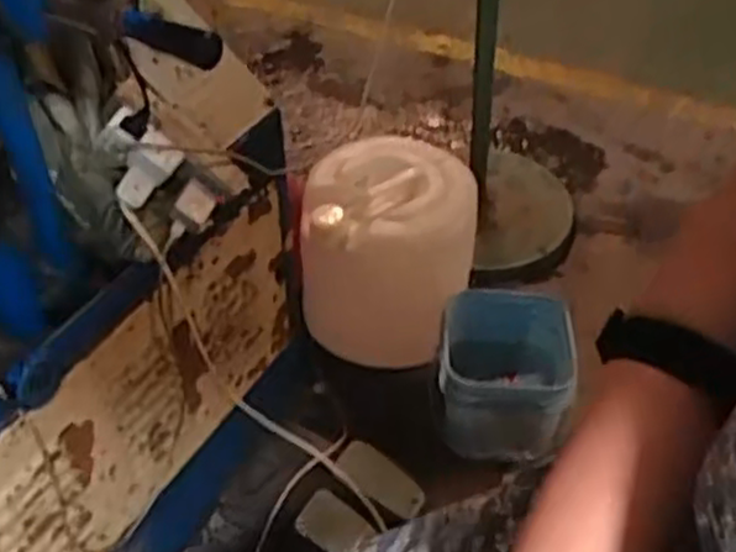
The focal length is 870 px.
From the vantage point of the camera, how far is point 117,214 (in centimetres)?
95.4

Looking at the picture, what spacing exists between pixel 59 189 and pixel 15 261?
0.097 metres

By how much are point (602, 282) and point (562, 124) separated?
22.14 inches

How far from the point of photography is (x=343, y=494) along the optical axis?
129.3 centimetres

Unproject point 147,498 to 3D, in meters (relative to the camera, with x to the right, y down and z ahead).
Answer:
(-0.280, 0.279, 1.105)

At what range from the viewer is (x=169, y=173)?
0.950m

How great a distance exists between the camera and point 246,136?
1039mm

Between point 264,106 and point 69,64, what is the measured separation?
261mm

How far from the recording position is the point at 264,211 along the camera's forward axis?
1114mm

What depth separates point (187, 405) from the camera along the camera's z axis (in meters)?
1.110

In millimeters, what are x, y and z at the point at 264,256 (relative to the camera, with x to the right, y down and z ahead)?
(-139, -27, 1158)

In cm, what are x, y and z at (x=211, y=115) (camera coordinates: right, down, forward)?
(-18.6, -19.0, 101.9)

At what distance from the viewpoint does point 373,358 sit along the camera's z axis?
5.260ft

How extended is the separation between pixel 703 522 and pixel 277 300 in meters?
0.969

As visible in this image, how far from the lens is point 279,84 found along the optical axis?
239.0cm

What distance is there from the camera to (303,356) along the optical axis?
1.521 meters

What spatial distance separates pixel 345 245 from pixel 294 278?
139 mm
